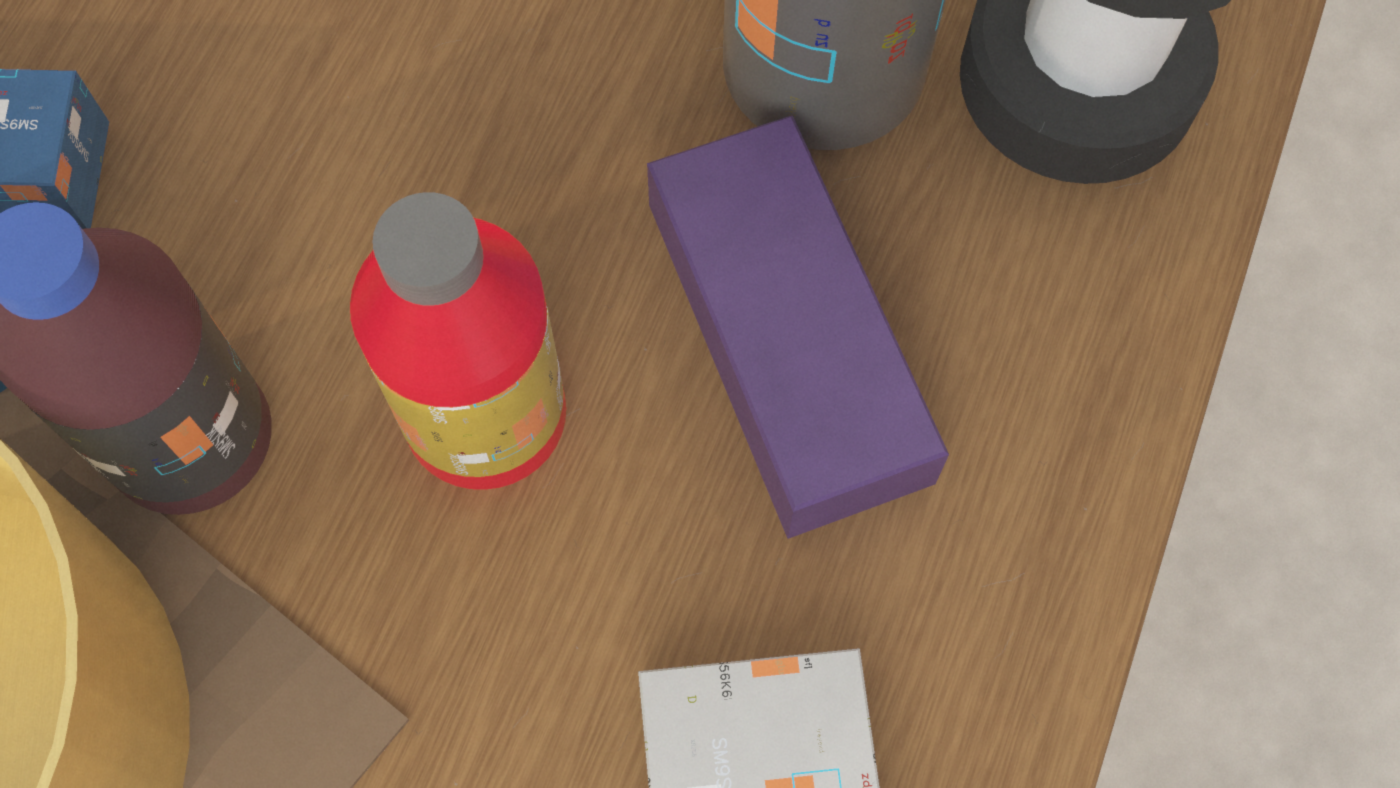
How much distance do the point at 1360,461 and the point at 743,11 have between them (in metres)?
0.908

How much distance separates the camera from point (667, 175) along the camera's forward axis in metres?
0.583

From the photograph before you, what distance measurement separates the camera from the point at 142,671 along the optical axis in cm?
49.5

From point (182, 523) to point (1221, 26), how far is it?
0.449 m

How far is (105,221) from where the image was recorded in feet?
2.018

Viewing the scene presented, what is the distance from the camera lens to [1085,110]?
1.951 feet

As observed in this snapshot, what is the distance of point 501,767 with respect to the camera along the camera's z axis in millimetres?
541

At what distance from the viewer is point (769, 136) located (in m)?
0.589

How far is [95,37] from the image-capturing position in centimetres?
64.5

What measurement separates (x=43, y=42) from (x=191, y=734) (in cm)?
29.1

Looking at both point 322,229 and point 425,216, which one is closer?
point 425,216

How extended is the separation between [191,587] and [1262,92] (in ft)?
1.481

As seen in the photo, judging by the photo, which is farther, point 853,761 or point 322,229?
point 322,229

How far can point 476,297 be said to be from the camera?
0.471 m

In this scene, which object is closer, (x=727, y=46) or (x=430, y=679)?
(x=430, y=679)

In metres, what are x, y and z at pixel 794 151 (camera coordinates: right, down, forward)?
(0.035, -0.089, 0.587)

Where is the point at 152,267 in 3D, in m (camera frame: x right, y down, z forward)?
(-0.164, -0.038, 0.479)
